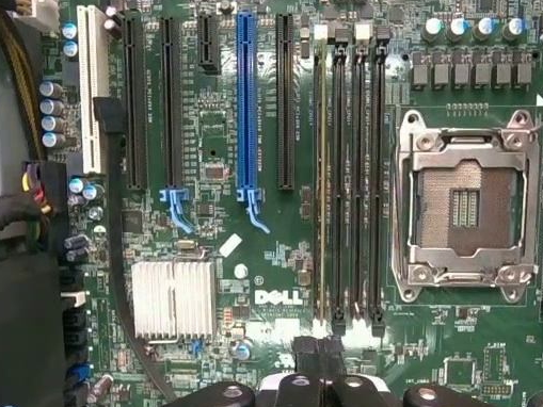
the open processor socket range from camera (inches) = 8.8
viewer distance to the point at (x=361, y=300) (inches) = 9.0
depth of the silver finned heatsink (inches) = 9.2
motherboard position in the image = (x=294, y=269)
